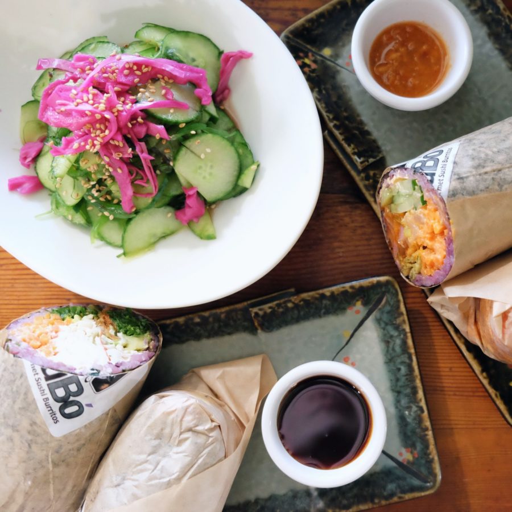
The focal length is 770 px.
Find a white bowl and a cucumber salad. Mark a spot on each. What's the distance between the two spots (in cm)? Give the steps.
White bowl: pixel (313, 472), depth ≈ 40.4 cm
Cucumber salad: pixel (136, 136), depth ≈ 39.2 cm
Gap in the image plane ≈ 19.7 cm
Depth gap = 40.4 − 39.2 = 1.2 cm
Distance = √(gap in the image plane² + depth gap²) = √(19.7² + 1.2²) = 19.7 cm
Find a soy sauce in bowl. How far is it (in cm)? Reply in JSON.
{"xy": [323, 421], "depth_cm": 43.1}
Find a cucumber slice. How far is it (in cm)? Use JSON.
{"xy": [209, 165], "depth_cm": 39.9}
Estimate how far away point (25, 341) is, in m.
0.40
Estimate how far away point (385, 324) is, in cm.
44.2
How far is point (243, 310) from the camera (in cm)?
44.2
